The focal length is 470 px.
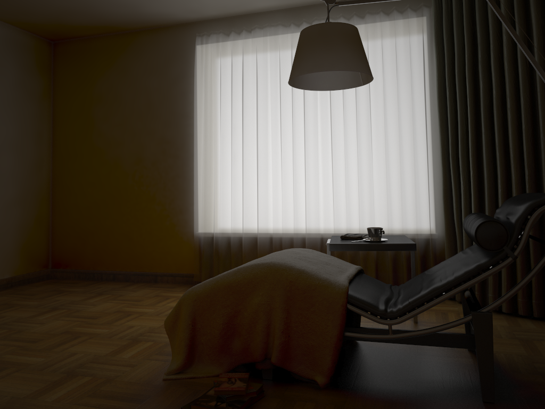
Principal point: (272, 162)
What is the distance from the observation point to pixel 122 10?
4.18 m

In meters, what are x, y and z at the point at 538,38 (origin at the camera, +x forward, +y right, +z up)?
(2.92, 1.65, 0.77)

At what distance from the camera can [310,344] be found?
2.03 metres

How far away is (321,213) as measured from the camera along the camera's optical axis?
3.96 metres

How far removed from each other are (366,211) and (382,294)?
5.30ft

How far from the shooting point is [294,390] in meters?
1.97

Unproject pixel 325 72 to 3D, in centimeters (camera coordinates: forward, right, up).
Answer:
(271, 31, 52)

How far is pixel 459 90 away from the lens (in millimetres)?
3404

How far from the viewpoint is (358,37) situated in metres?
2.42

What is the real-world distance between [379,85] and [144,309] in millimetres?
2516

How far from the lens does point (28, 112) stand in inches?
183

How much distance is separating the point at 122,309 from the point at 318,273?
193cm

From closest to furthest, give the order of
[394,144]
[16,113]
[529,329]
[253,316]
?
[253,316] → [529,329] → [394,144] → [16,113]

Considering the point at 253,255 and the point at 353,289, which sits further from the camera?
the point at 253,255

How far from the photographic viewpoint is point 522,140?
10.0 ft

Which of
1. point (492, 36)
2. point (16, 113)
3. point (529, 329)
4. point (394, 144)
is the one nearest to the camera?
point (529, 329)

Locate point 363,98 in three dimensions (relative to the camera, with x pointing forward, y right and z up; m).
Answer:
(3.88, 0.75, 0.52)

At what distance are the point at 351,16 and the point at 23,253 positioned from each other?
12.3 feet

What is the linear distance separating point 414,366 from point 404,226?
5.28 ft

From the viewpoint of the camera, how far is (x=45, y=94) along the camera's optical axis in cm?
487

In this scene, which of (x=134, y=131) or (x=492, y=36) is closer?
(x=492, y=36)

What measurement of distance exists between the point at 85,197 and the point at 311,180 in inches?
93.1
